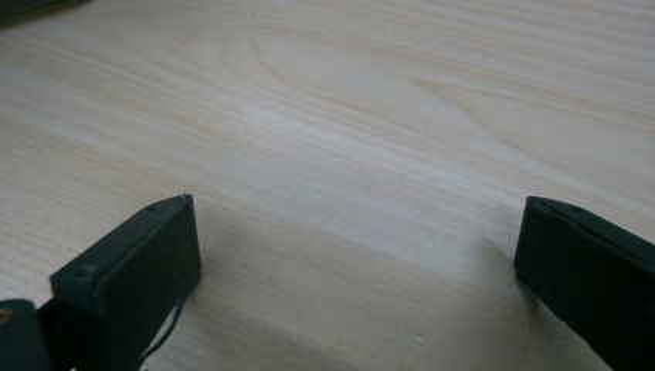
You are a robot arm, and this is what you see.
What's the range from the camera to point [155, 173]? Around 112 millimeters.
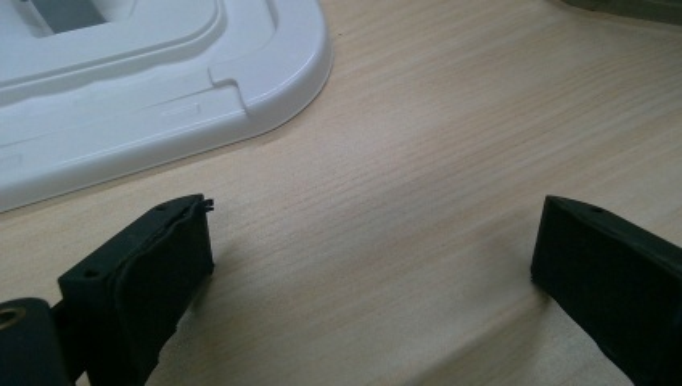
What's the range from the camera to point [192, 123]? Around 107 millimeters.
